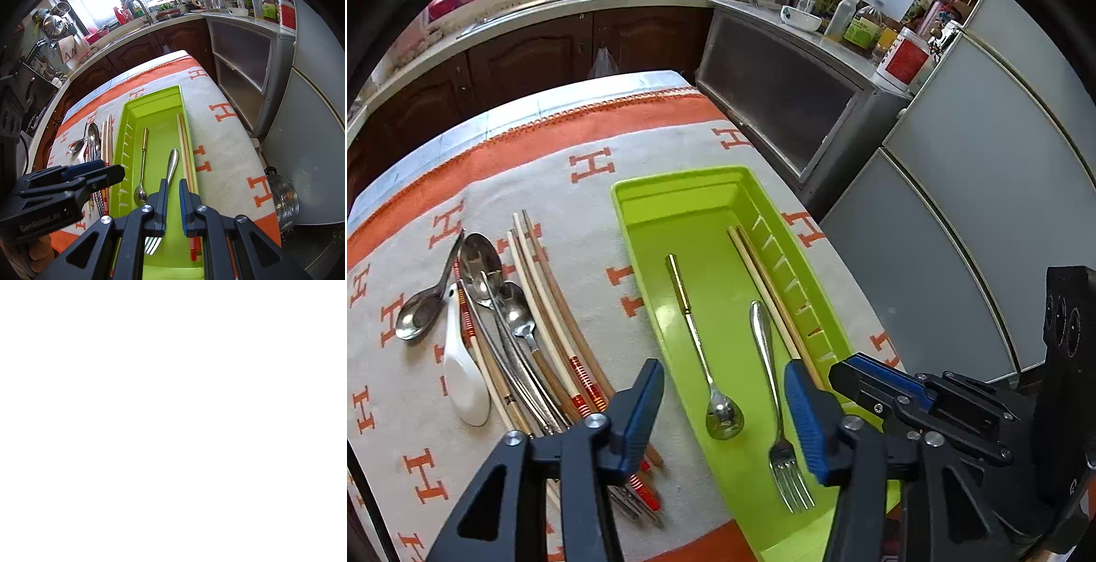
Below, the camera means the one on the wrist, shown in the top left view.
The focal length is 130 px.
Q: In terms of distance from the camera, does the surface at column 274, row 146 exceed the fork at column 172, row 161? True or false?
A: true
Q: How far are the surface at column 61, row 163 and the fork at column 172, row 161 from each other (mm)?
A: approx. 386 mm
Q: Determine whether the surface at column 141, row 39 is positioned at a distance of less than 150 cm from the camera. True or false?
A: true
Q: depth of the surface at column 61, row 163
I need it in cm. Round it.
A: approx. 32 cm
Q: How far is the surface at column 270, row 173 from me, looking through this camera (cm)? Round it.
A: approx. 53 cm
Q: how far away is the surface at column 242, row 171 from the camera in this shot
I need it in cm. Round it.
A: approx. 16 cm
